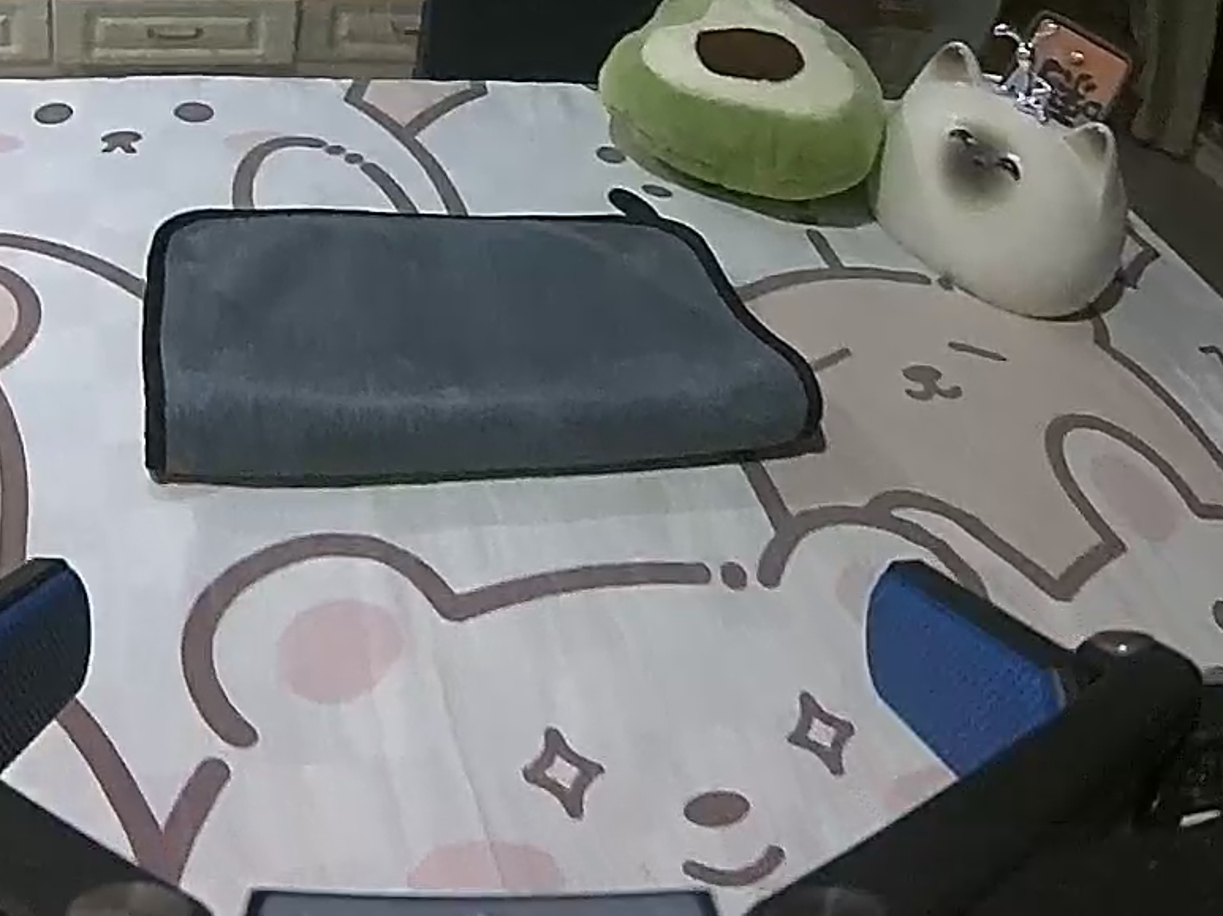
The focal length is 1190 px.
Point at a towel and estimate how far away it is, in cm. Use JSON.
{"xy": [459, 345], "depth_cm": 54.1}
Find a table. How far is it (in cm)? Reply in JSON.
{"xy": [325, 598], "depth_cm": 42.8}
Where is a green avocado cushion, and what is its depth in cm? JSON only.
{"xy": [744, 92], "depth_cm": 66.4}
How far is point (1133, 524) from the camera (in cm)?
51.6
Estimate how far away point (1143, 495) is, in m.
0.535
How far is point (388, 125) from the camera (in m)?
0.724
